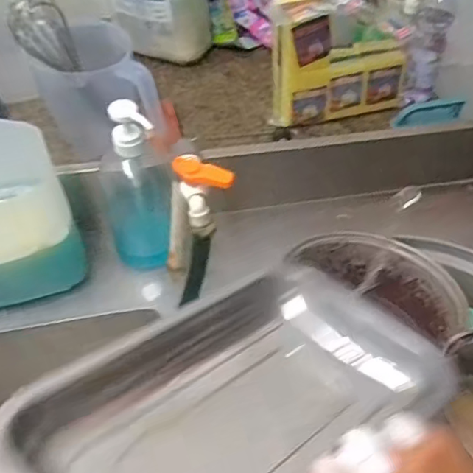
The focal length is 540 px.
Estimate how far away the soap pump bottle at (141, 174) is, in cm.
70.2
